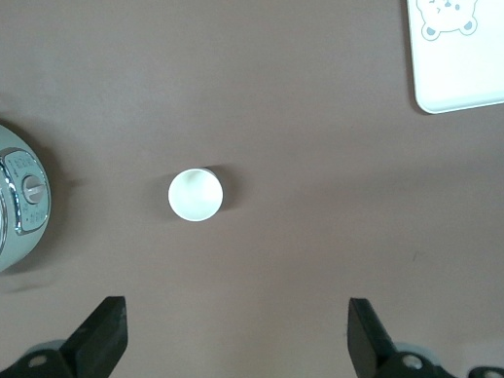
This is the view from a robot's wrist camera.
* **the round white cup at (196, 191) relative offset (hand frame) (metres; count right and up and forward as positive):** [-0.083, 0.006, 0.380]
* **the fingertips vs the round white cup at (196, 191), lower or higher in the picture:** lower
